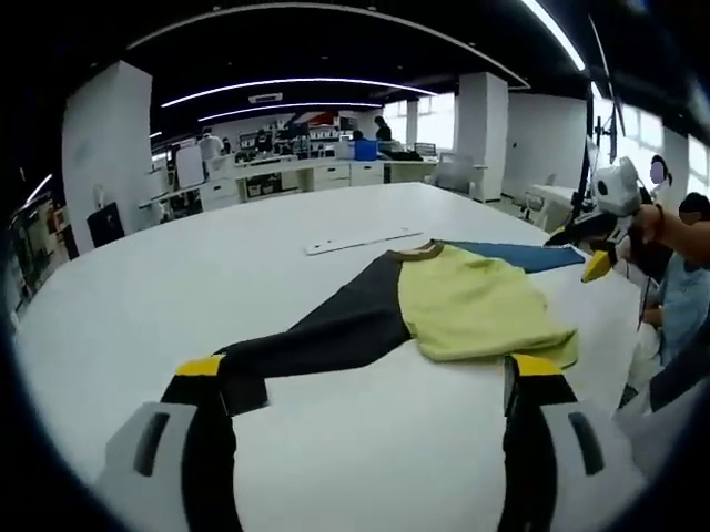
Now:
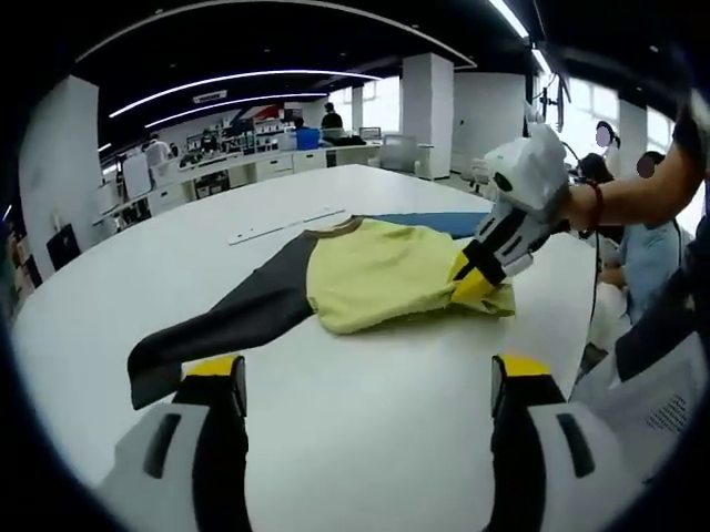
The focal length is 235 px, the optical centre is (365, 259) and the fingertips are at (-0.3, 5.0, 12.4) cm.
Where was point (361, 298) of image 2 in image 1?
[459, 329]
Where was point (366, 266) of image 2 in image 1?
[456, 295]
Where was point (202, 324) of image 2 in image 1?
[298, 338]
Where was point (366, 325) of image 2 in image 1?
[466, 356]
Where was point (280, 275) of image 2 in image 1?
[371, 295]
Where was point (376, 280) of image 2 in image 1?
[469, 312]
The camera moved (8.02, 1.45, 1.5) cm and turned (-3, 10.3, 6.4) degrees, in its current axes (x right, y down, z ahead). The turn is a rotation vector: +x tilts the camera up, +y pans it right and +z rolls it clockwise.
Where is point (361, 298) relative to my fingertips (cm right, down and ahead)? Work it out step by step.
Same point in image 1: (459, 329)
Lens distortion: too large to triangulate
Depth: about 28.9 cm
Right of the camera = (x - centre x) * depth / focal length = (361 - 365) * 28.9 / 235 = -0.5 cm
Down from the camera = (y - centre y) * depth / focal length = (298 - 259) * 28.9 / 235 = 4.8 cm
Offset = (right, down, depth) - fingertips = (-0.5, 4.8, 28.9) - (-0.3, 5.0, 12.4) = (-0.2, -0.2, 16.5) cm
Would the fingertips close on that exact spot? no
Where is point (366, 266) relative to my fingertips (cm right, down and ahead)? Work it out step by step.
Same point in image 1: (456, 295)
Lens distortion: too large to triangulate
Depth: about 35.1 cm
Right of the camera: about 0.2 cm
Down from the camera: about 0.9 cm
Offset = (right, down, depth) - fingertips = (0.2, 0.9, 35.1) - (-0.3, 5.0, 12.4) = (0.5, -4.1, 22.7) cm
Would the fingertips close on that exact spot? no
